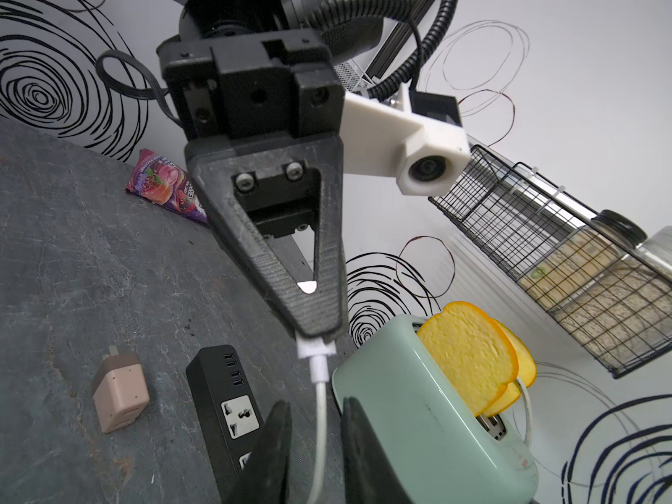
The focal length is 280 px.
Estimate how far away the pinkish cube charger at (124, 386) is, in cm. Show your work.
Real span ≈ 4.4 cm
Edges: (92, 394), (145, 381)
Span in pixels = √((145 − 92)² + (394 − 381)²) = 55 px
Distance = focal length × real span ÷ span in pixels = 280 × 4.4 ÷ 55 = 22.4 cm
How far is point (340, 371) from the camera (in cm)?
43.2
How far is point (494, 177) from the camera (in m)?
0.48
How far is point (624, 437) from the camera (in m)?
0.36
